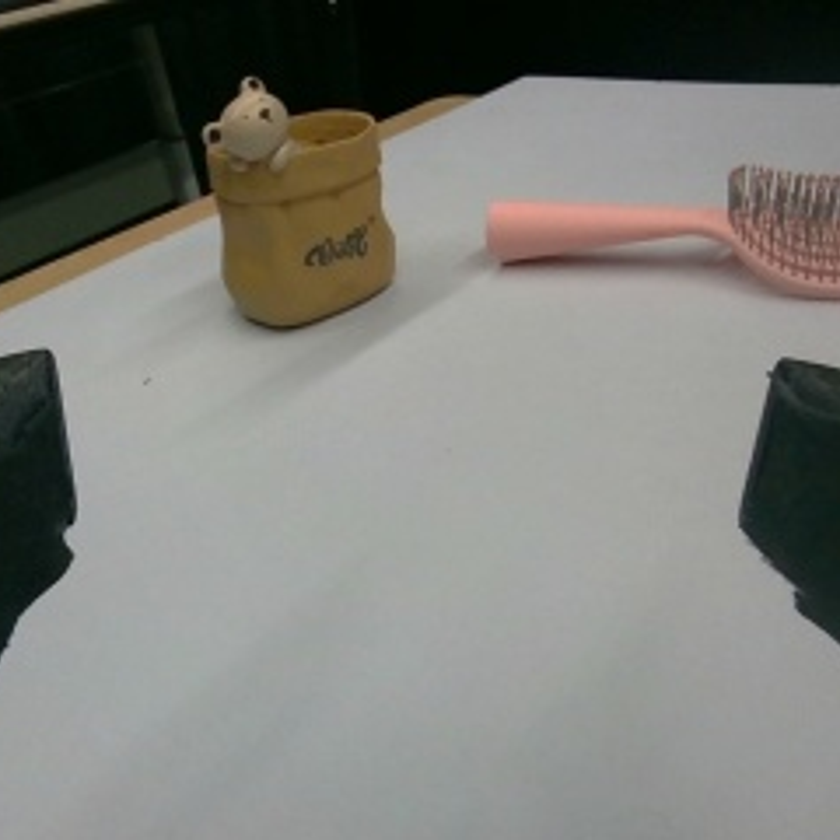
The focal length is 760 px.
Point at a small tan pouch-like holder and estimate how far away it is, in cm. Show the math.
Pixel: (309, 236)
Endpoints: (292, 155), (318, 318)
Size in pixels = √((318 − 292)² + (318 − 155)²) = 165 px
Physical size ≈ 7.2 cm
Distance from the camera = focal length × physical size ÷ size in pixels = 760 × 7.2 ÷ 165 = 33.2 cm
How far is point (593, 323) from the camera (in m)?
0.320
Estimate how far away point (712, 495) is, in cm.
22.9
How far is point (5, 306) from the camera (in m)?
0.465
